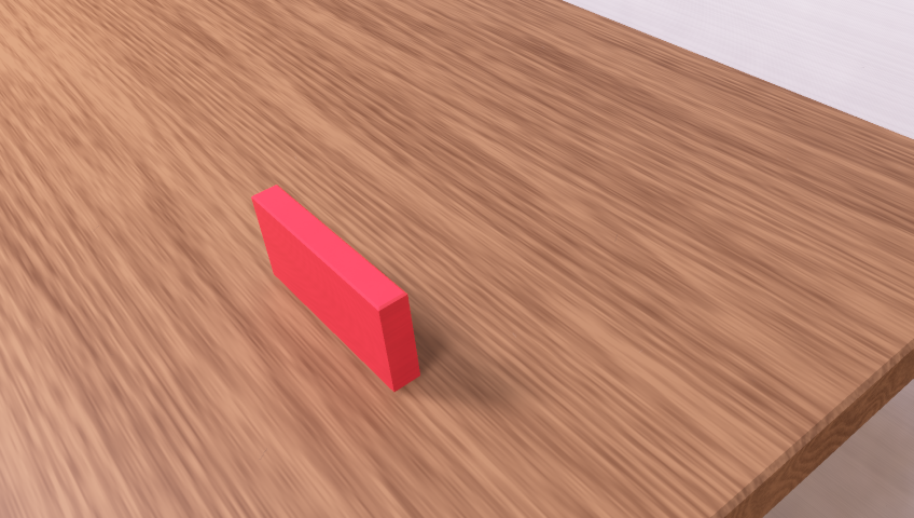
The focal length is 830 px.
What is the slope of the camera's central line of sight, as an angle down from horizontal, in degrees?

around 40°

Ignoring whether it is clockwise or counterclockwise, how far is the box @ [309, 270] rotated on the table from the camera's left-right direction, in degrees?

around 51°

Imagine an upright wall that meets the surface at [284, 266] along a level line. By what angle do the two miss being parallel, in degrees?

around 0°

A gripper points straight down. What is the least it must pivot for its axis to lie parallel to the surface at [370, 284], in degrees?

around 90°

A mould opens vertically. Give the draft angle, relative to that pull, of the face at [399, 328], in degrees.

around 0°

